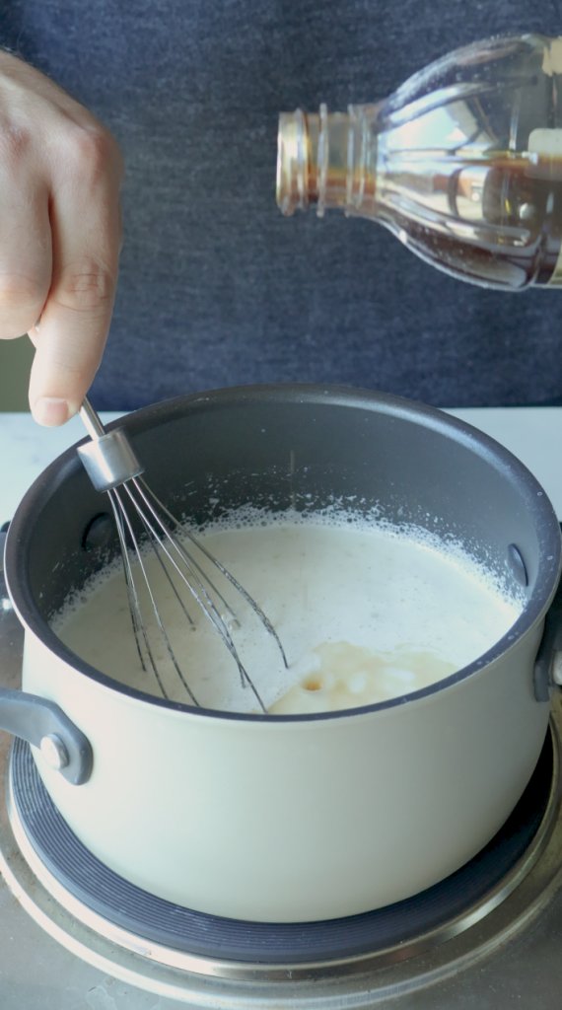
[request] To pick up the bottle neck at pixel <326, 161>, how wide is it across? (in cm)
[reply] 2.9 centimetres.
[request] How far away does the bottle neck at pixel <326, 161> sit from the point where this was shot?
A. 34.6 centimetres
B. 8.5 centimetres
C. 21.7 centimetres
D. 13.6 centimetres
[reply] A
